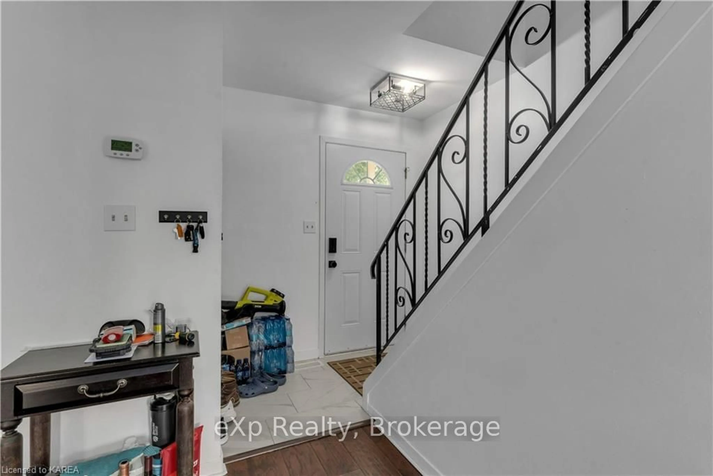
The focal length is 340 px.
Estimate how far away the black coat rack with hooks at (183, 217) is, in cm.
163.2
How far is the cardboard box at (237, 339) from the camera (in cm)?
264.5
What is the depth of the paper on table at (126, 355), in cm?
131.2
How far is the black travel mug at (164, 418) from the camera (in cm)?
149.4
